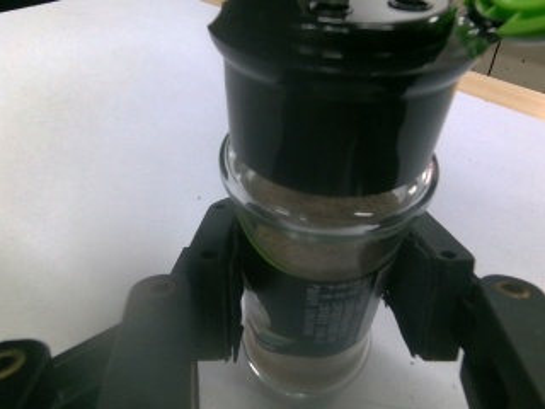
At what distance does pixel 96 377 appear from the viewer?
0.193 feet

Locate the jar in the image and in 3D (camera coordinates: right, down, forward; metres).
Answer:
(319,256), at (0.008, 0.008, 0.059)

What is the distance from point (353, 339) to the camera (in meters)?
0.081

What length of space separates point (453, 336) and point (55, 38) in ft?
1.160

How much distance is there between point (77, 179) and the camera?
180mm

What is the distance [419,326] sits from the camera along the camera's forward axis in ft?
0.243

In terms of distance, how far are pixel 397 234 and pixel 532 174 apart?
18.1 centimetres

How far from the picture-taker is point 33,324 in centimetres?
12.6

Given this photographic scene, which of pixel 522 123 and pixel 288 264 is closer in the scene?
pixel 288 264

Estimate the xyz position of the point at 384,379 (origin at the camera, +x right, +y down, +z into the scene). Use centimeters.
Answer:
(3.6, 5.6, 11.7)

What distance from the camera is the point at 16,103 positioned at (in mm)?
228

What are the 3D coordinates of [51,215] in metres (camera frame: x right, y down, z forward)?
(-0.096, 0.005, 0.163)

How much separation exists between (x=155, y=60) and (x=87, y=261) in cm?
18.9

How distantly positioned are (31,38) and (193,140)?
8.03 inches

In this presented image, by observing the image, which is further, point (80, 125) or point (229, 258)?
point (80, 125)

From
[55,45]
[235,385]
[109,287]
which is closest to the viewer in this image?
[235,385]

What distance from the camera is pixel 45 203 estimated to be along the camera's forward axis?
167 millimetres

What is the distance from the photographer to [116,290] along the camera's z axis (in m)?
0.136
